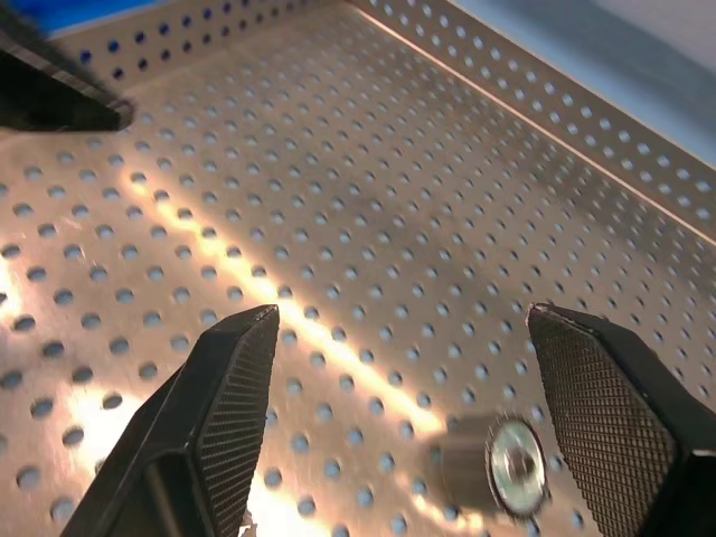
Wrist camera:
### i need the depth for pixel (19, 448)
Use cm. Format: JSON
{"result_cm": 15}

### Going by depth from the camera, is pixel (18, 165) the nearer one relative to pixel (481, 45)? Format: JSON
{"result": true}

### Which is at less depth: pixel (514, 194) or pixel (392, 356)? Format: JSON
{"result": "pixel (392, 356)"}

